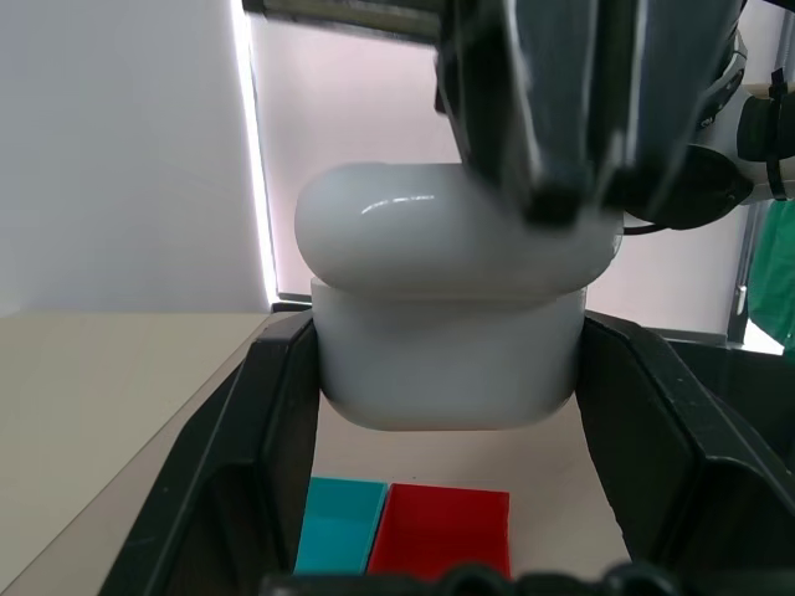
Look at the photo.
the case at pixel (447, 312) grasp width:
4.8 centimetres.
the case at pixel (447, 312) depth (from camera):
8.2 centimetres.
